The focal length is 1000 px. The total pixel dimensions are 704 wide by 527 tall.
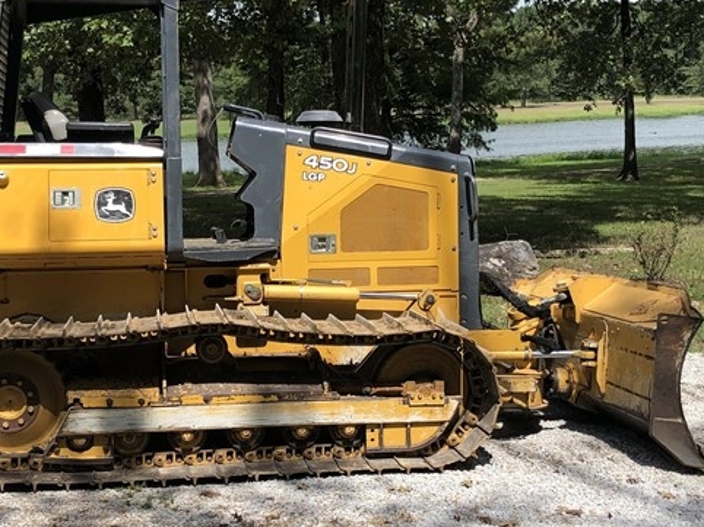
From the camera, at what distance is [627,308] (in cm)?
673

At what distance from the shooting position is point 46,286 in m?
5.99

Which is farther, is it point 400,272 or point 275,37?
point 275,37

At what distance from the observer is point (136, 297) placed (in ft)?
20.0

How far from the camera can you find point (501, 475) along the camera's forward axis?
6.09 metres

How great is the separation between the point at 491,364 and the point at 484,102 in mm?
30397

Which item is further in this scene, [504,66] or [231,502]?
[504,66]

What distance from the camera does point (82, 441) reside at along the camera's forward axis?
5.84 metres

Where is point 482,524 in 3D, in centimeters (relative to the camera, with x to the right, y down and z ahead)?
(68, 137, 527)

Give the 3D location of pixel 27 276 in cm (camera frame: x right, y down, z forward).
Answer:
(-194, 8, 595)

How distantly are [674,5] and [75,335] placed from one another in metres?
24.0

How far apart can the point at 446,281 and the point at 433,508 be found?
66.6 inches

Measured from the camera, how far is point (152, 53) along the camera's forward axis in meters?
13.4

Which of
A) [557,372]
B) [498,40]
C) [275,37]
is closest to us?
[557,372]

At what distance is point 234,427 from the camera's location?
5.90m

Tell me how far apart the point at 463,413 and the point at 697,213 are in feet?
55.0

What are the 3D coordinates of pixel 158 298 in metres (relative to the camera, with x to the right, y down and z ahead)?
(-1.19, 0.22, 6.15)

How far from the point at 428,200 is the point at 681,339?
179cm

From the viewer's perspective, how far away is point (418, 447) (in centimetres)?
616

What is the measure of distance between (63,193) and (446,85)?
2847 cm

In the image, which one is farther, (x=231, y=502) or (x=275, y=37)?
(x=275, y=37)

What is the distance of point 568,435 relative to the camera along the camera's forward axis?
22.9 feet

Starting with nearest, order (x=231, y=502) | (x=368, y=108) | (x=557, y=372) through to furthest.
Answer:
(x=231, y=502), (x=557, y=372), (x=368, y=108)
